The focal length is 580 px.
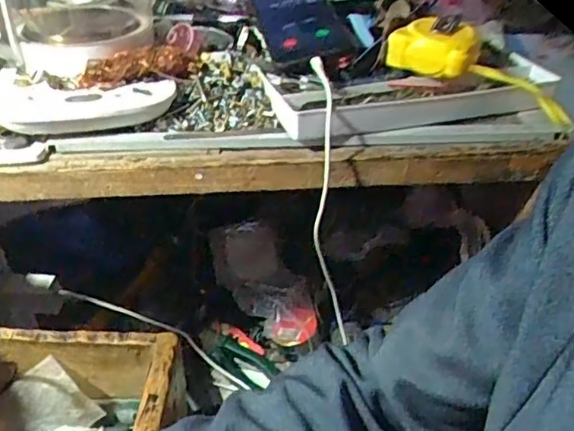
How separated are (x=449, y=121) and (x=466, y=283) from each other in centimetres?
22.9

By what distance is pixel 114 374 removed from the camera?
498 mm

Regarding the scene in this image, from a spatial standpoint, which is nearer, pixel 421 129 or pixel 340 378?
pixel 340 378

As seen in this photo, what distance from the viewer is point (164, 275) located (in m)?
0.847

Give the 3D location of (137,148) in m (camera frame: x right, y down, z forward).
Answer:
(-0.134, -0.060, 0.520)

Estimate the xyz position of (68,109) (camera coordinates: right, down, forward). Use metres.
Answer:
(-0.193, -0.093, 0.514)

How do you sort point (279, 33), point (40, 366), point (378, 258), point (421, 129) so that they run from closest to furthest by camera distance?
1. point (40, 366)
2. point (421, 129)
3. point (279, 33)
4. point (378, 258)

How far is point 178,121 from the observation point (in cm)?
53.6

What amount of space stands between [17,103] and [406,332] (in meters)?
0.388

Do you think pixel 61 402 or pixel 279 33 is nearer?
pixel 61 402

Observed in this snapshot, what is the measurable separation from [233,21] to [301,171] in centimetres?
21.9

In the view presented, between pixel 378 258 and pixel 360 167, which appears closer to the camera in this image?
pixel 360 167

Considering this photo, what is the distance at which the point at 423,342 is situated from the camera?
1.202 ft

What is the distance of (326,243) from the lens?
79.1cm

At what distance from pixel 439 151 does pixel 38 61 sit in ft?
1.257

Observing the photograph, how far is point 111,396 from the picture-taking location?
514mm

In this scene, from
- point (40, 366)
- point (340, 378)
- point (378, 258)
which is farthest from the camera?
point (378, 258)

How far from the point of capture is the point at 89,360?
19.14 inches

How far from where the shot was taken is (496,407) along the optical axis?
1.072ft

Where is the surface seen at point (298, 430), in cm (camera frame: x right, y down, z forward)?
(0.7, 13.6, 37.0)

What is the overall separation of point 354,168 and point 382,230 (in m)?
0.303

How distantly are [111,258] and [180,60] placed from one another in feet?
1.215

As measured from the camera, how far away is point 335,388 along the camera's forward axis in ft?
1.281
